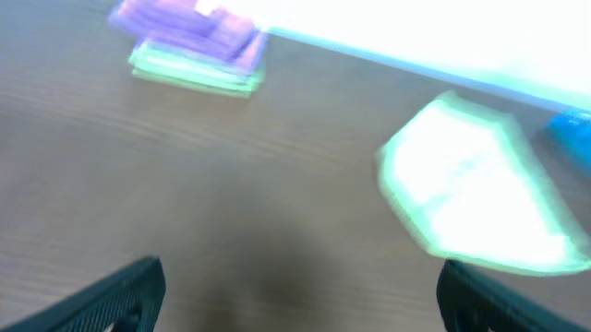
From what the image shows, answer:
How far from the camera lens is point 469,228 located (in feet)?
1.13

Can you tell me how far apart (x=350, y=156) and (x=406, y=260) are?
5.47 inches

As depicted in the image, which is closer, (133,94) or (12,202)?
(12,202)

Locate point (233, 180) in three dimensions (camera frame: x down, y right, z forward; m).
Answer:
(0.014, -0.065, 0.303)

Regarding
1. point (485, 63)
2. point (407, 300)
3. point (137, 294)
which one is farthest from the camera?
point (485, 63)

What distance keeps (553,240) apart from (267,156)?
371mm

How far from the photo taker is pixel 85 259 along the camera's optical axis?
22.0cm

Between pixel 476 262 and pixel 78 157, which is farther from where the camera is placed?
pixel 476 262

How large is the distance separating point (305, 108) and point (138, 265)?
35.4 cm

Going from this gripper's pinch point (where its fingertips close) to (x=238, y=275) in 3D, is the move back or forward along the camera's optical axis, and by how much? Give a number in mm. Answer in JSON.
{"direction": "forward", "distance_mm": 147}

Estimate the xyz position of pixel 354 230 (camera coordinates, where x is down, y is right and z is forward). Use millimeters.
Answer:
(64, 57, 302)

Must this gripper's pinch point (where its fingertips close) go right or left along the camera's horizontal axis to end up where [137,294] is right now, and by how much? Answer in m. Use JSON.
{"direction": "left", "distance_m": 0.043}

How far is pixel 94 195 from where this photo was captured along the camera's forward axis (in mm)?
254

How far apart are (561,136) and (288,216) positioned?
601 mm

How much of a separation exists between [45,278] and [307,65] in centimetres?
42.5

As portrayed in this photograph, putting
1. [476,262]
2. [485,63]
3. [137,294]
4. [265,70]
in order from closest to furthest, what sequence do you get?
[137,294] < [476,262] < [265,70] < [485,63]

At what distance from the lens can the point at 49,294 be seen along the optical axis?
200 millimetres

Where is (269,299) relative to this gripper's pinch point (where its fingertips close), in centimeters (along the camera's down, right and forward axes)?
(7.2, -2.2, 14.2)

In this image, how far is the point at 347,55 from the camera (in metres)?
0.56

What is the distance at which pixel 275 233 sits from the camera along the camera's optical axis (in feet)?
0.91

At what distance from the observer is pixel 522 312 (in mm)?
62

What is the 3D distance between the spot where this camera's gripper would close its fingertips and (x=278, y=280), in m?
0.17

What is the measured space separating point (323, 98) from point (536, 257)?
33.2cm

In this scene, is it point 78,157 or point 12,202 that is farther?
point 78,157

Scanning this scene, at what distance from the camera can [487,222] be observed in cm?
35.9

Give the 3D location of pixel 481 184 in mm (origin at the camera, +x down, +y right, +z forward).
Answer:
(25, 251, 407)

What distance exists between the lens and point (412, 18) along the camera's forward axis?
599 millimetres
